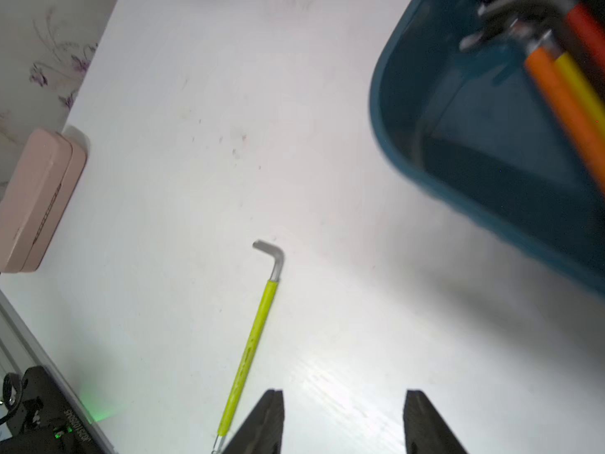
(1) How far away along the pointing direction is the pale pink case located at column 30, row 202 from the gripper fingertips? Report lengths in cm. Roughly is fine. Tell me briefly.
Solution: The pale pink case located at column 30, row 202: 24cm.
(2) Compute the distance between the fingertips and the hex key located at column 250, row 348. Report lengths in cm. Roughly is fine. Answer in a sentence.
Solution: That's about 15cm.
(3) Identify whether the pale pink case located at column 30, row 202 is left or right of the gripper in the image. Answer in a sentence.
Solution: I'd say left.
